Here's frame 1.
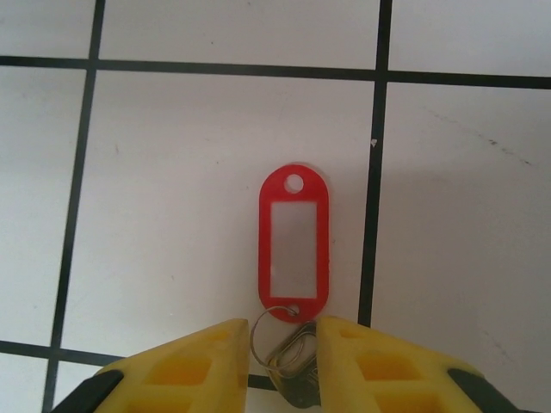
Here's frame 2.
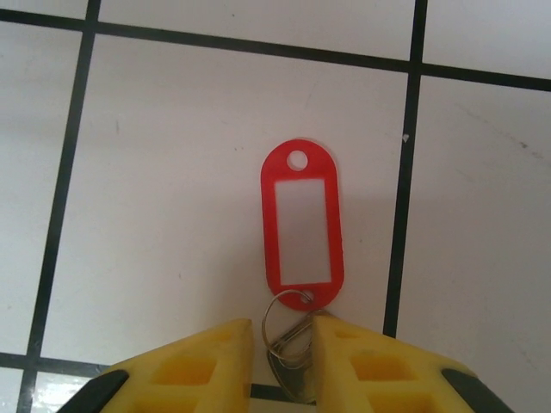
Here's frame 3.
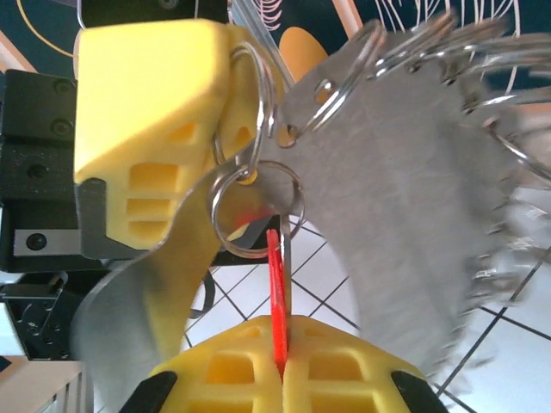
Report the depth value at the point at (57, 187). 11.9cm
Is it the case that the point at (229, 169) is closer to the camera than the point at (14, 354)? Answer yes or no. Yes
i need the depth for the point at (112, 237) 8.7cm
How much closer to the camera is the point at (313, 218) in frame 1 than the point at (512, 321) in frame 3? 23.6cm
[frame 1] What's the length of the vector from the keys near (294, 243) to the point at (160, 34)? 8.6cm
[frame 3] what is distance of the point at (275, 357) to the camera 6.9cm
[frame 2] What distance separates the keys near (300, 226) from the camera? 9.8cm
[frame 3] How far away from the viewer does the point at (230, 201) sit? 8.6cm
